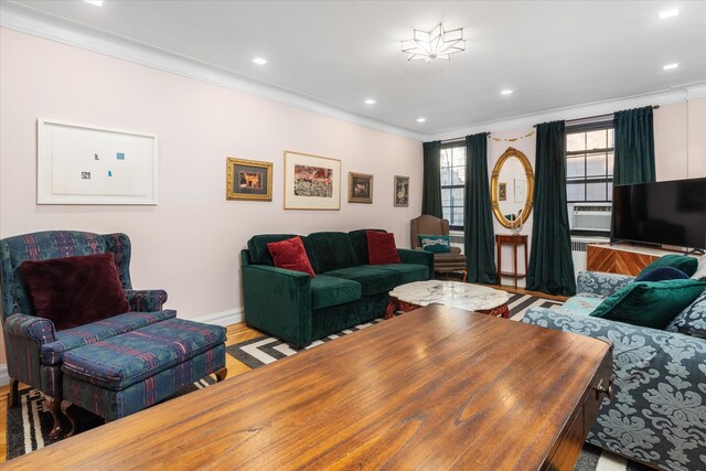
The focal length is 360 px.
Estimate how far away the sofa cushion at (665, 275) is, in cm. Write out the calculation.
Opposite edges: (636, 280), (687, 275)
Real span ≈ 30.7 cm
Span in the image = sqrt((687 - 636)^2 + (280 - 275)^2) = 51 px
Distance = focal length * real span / span in the image = 360 * 30.7 / 51 = 216.7 cm
